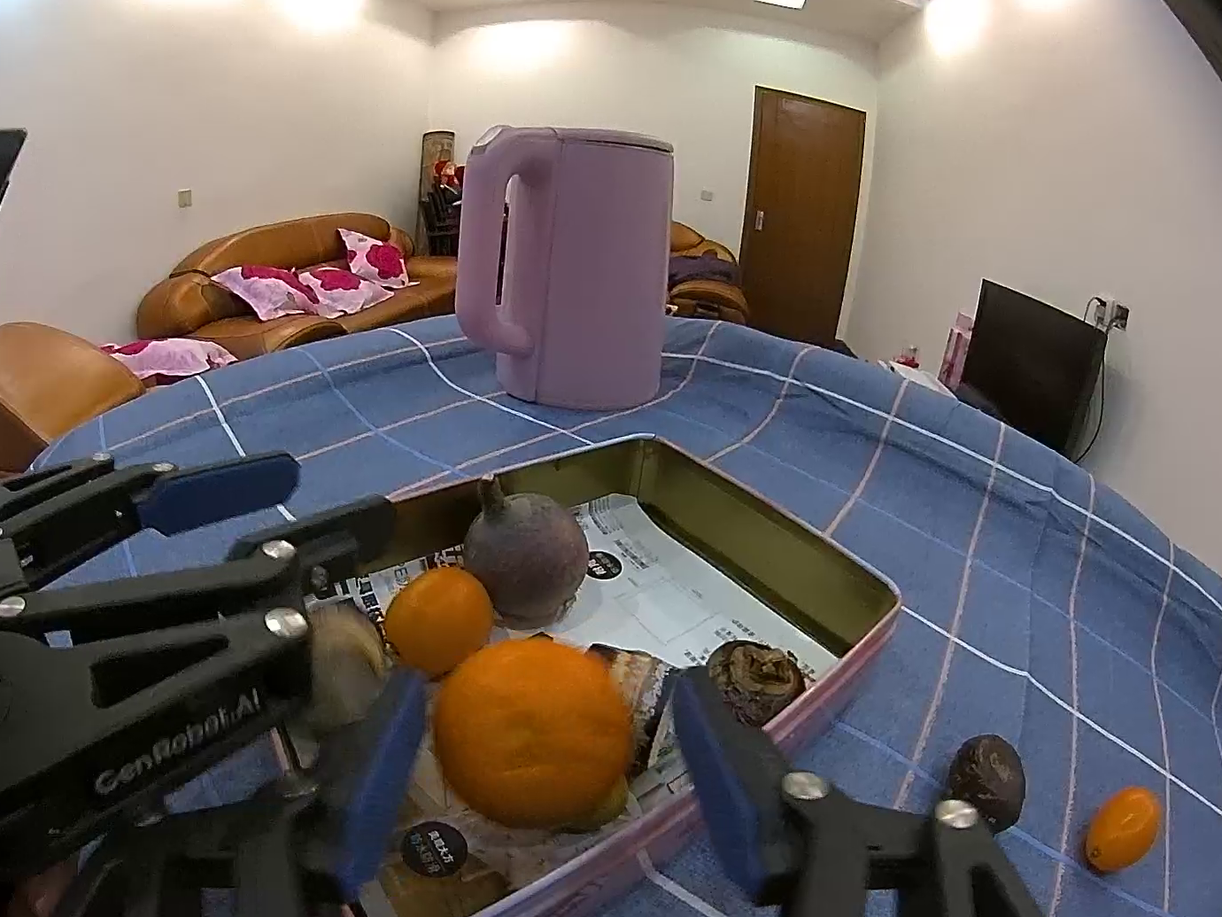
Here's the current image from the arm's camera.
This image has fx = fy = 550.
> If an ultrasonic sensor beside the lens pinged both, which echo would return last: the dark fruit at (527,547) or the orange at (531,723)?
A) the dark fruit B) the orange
A
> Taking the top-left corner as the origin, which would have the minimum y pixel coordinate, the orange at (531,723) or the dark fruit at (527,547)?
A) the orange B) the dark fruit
B
